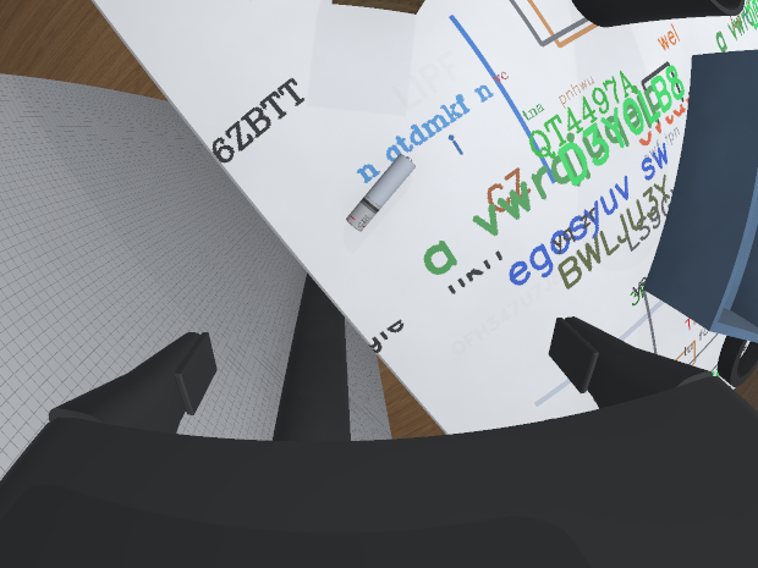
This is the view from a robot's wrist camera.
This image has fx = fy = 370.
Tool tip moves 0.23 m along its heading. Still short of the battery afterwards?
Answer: No
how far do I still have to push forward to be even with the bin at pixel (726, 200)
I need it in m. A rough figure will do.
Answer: 0.06 m
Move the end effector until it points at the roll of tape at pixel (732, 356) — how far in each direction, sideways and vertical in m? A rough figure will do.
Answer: Right 0.40 m, then down 0.10 m
